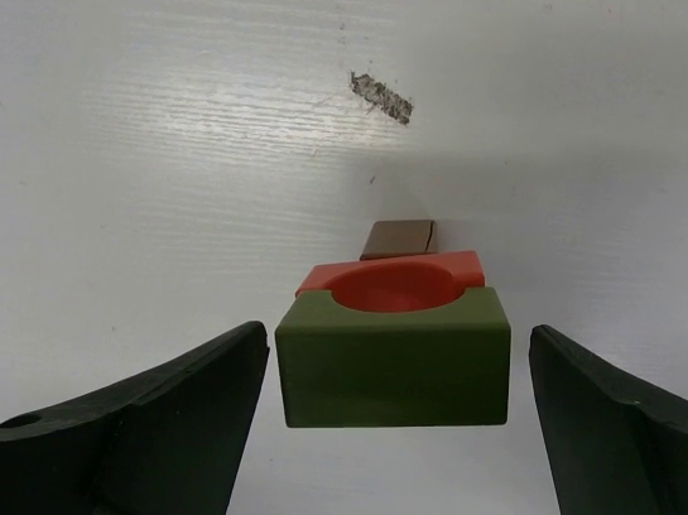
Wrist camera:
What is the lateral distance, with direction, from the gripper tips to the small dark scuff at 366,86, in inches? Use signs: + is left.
0.6
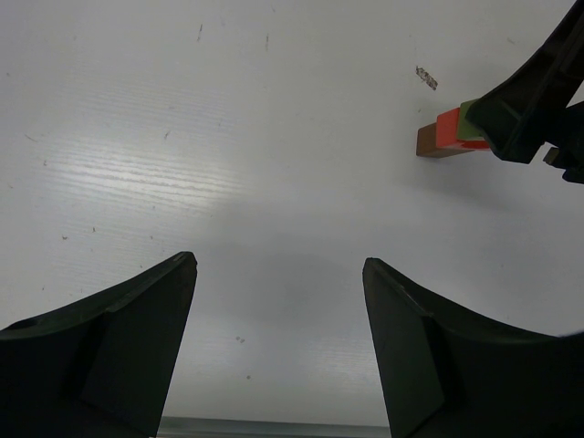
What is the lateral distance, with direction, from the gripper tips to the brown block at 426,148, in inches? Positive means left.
-5.6
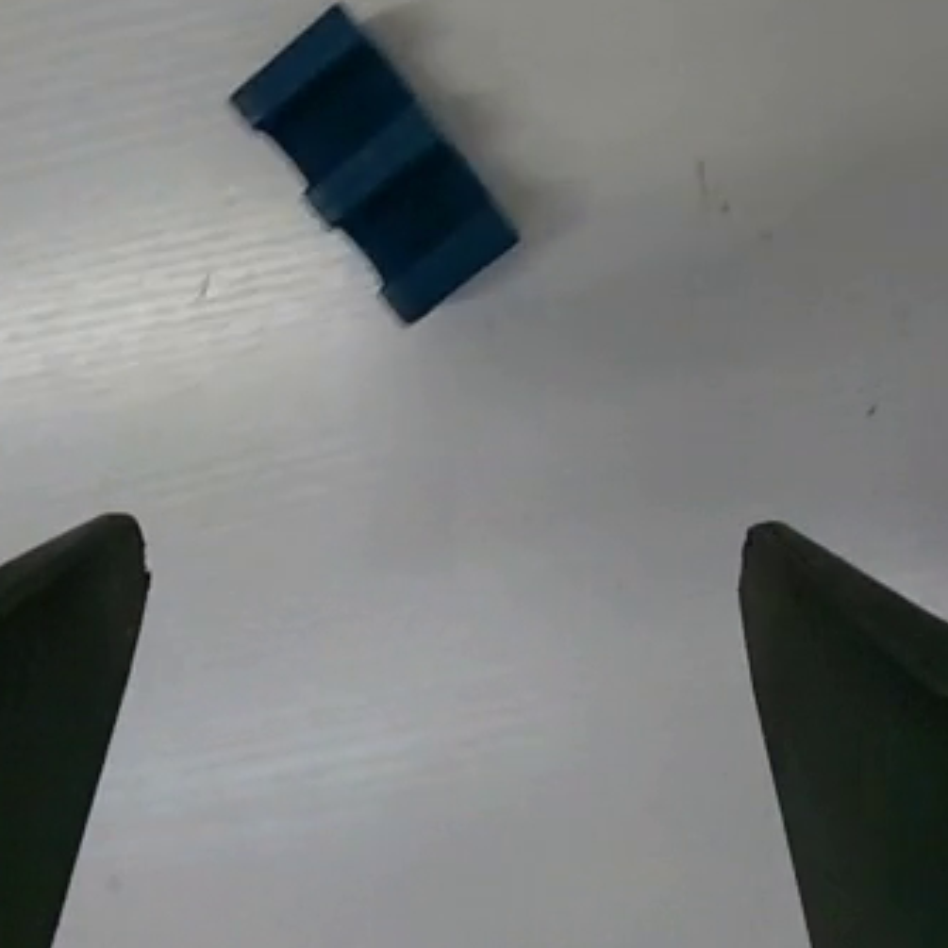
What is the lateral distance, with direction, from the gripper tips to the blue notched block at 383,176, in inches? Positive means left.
0.6
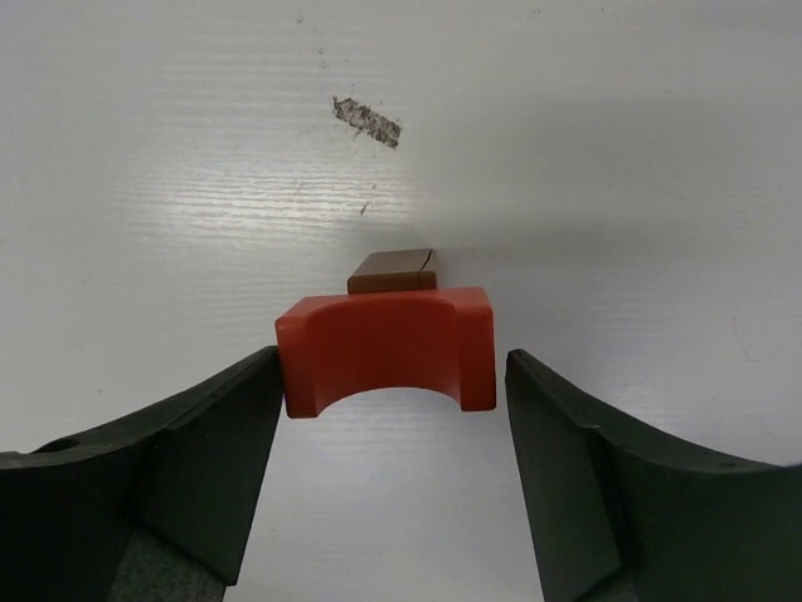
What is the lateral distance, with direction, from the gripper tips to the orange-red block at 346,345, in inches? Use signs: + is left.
0.5
